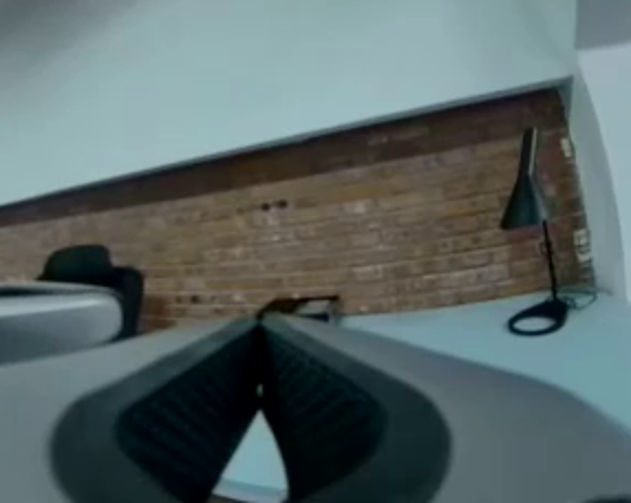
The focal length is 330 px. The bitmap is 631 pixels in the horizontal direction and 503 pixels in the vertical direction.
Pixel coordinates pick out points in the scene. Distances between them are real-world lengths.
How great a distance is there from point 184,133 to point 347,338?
1.239 m

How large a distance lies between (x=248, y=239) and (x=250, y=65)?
666mm

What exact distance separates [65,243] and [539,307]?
6.926 ft

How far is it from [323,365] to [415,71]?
105.7 cm

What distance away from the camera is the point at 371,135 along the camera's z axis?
1109mm

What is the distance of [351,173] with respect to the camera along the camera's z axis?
1146 mm

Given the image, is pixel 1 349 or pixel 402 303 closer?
pixel 1 349

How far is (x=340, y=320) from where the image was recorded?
1.186 metres

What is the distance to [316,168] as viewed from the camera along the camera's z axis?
1173mm

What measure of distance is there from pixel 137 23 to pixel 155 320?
1.400 m

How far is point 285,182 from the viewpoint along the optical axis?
47.53 inches

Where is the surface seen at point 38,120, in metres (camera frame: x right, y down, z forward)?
(-1.542, -0.642, 1.354)

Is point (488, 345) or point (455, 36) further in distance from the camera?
point (455, 36)

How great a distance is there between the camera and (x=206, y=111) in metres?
1.106

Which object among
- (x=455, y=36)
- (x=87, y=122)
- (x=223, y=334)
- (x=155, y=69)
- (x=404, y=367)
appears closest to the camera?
(x=404, y=367)

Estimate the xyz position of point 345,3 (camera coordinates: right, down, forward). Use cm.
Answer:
(12.9, -83.4, 92.5)

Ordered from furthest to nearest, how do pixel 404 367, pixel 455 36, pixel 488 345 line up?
1. pixel 455 36
2. pixel 488 345
3. pixel 404 367

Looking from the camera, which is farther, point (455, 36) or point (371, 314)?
point (371, 314)

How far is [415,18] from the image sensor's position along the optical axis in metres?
0.887

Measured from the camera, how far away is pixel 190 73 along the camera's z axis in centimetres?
109.9

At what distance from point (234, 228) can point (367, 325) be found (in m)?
0.607

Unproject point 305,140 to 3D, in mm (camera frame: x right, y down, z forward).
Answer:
(-31, -405, 1165)

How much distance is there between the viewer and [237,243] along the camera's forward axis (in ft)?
4.233
